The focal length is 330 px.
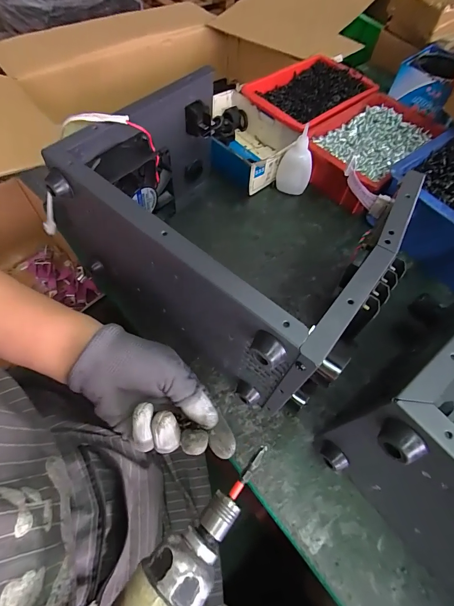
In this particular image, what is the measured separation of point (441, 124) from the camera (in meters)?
0.471

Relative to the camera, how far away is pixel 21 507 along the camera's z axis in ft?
0.611

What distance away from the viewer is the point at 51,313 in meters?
0.277

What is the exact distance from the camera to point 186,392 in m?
0.264

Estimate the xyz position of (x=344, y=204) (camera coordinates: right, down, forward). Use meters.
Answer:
(0.166, -0.139, 0.462)

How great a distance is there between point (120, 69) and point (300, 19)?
1.591 ft

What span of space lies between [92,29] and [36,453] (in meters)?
0.829

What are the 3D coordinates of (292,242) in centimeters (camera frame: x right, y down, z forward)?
(8.5, -7.9, 42.4)

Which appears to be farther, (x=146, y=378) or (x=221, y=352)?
(x=221, y=352)

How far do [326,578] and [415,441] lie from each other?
164 millimetres

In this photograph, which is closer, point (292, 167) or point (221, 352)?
point (221, 352)

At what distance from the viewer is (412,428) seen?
181mm

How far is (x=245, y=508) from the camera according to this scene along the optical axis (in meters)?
0.849

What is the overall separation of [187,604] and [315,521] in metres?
0.151

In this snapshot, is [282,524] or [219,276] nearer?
[219,276]

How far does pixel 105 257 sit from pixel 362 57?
711mm

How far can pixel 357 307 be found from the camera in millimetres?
209

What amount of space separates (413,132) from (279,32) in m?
0.548

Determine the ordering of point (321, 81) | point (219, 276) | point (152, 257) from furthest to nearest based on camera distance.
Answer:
point (321, 81)
point (152, 257)
point (219, 276)

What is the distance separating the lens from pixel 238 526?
2.707 feet

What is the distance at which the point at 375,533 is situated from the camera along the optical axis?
279 millimetres

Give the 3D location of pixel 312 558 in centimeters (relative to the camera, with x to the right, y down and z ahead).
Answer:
(7.0, 20.9, 26.8)

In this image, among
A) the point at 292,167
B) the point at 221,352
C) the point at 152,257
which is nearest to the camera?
the point at 152,257
